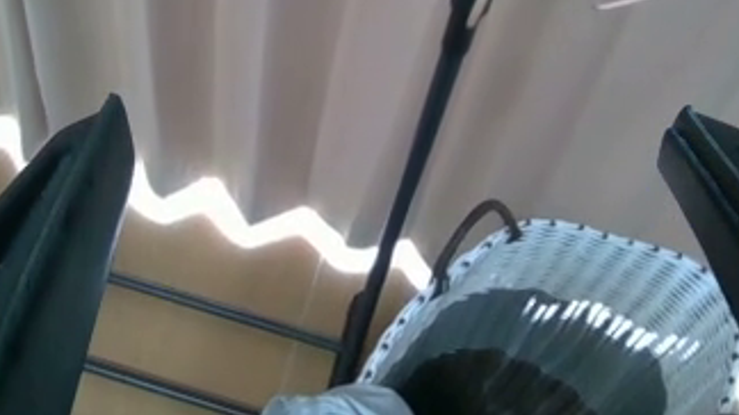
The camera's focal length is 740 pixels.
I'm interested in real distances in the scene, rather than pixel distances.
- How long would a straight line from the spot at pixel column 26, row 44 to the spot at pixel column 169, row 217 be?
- 37.4cm
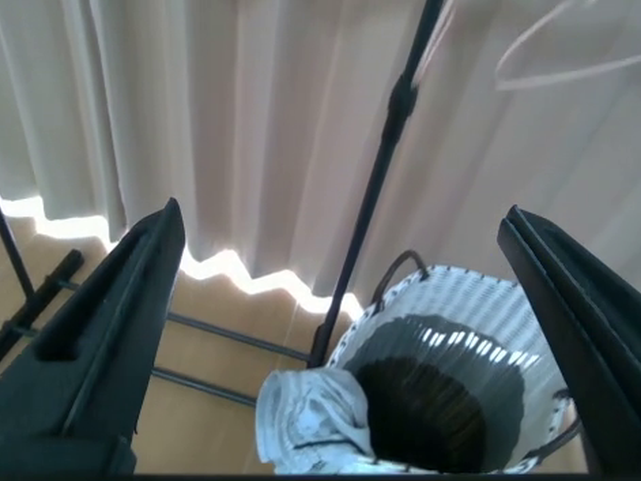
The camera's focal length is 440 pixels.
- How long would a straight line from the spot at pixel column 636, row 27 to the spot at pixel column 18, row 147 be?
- 136.4cm
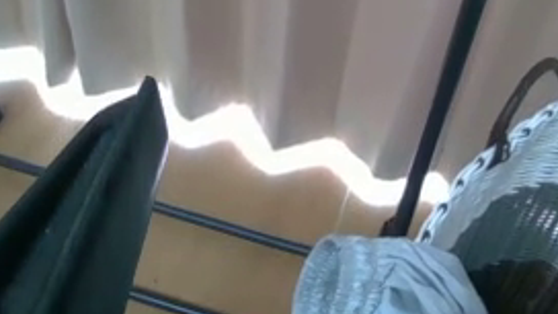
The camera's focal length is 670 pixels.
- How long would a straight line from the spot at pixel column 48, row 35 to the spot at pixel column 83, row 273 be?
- 108.2cm
